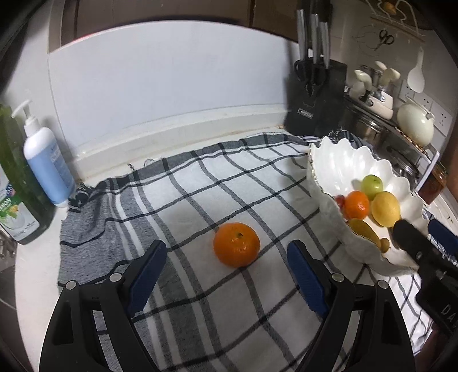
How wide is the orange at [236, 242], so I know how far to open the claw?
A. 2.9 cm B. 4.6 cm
B. 4.6 cm
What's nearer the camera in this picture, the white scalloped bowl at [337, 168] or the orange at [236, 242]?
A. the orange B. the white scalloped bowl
A. the orange
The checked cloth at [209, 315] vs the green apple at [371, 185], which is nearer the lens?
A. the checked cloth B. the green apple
A. the checked cloth
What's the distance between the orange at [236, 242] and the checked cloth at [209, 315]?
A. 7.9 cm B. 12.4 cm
A. 7.9 cm
